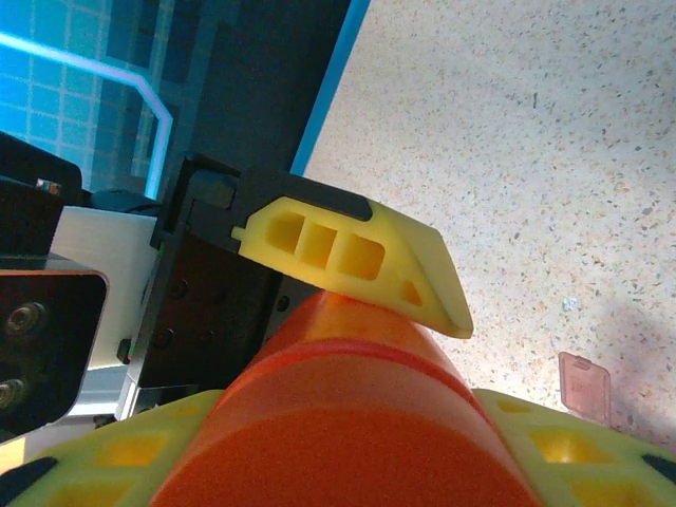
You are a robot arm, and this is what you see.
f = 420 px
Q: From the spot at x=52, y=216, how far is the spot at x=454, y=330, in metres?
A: approximately 0.101 metres
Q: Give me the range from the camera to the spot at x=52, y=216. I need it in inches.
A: approximately 3.9 inches
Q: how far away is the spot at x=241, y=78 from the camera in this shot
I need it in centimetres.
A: approximately 62.1 centimetres
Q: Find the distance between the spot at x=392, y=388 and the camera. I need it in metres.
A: approximately 0.054 metres
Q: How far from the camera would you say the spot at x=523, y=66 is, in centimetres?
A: approximately 32.2 centimetres
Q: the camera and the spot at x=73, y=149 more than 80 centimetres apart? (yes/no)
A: no
